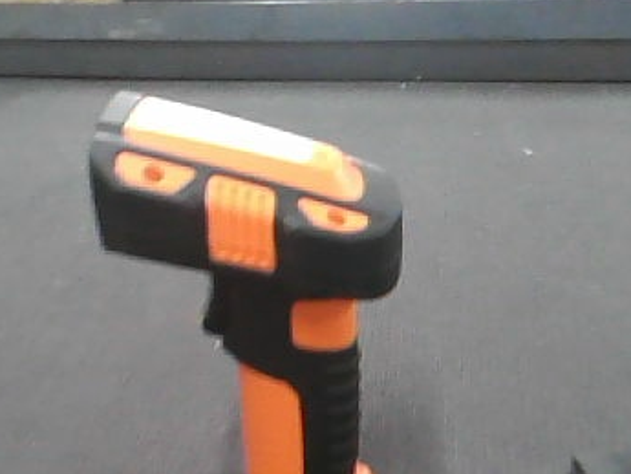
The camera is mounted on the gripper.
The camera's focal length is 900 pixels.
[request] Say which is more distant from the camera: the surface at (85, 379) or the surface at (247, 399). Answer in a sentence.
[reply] My answer is the surface at (85, 379).
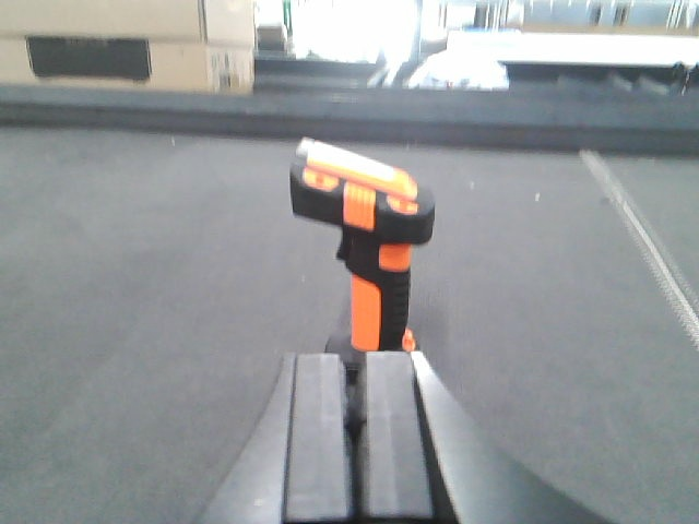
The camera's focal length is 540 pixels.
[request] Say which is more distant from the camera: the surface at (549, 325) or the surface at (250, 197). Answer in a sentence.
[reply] My answer is the surface at (250, 197).
